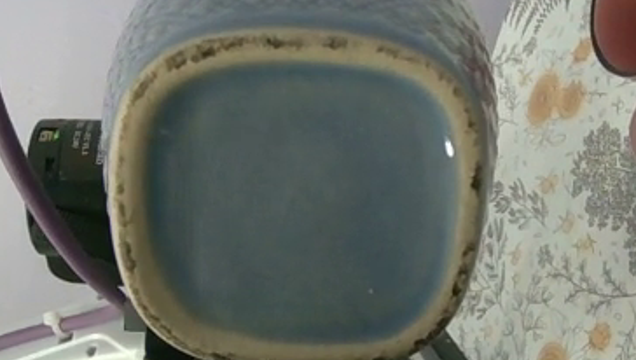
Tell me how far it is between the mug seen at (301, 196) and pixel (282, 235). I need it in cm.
0.5
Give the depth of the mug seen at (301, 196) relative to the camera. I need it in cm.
8.6
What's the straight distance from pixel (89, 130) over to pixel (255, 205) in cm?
22.6
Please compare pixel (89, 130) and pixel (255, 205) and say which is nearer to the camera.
pixel (255, 205)
